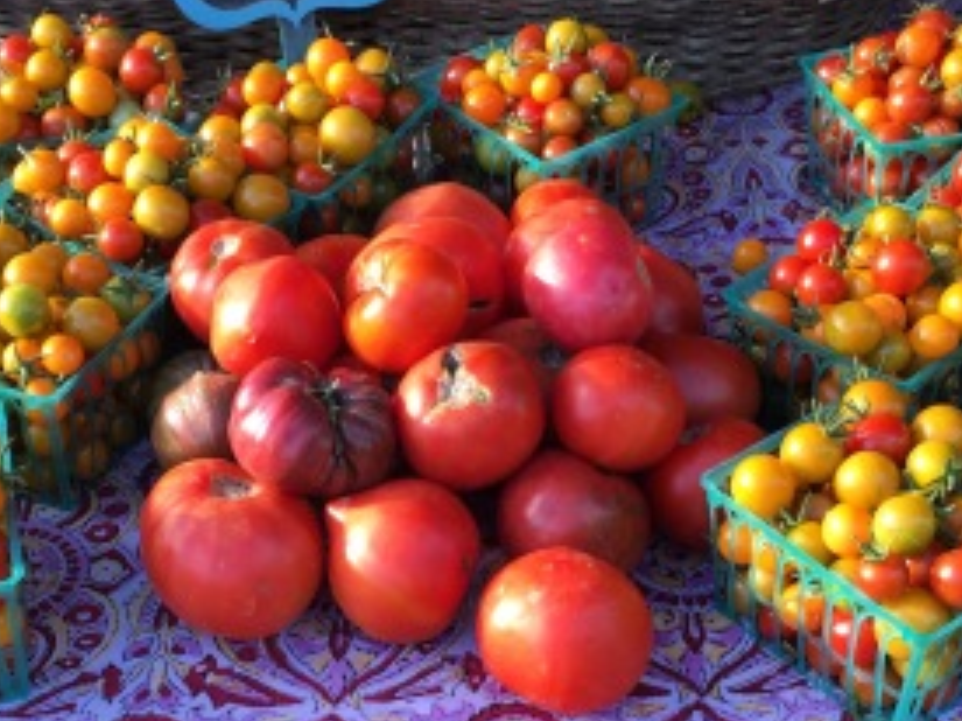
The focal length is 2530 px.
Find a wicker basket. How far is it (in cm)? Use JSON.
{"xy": [428, 15], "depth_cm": 139.7}
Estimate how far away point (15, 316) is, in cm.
107.2
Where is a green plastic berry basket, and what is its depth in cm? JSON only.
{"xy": [865, 628], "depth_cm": 97.9}
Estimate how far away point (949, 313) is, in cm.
108.3
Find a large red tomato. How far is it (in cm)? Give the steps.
Location: (564, 631)
Opposite edges: (484, 593), (645, 670)
Size in the image = √((645 - 484)² + (670 - 593)²) = 178 px
Real size ≈ 7.0 cm
Distance from the camera = focal length × real size / size in the image = 2530 × 7.0 / 178 = 99.5 cm
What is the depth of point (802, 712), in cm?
102.2
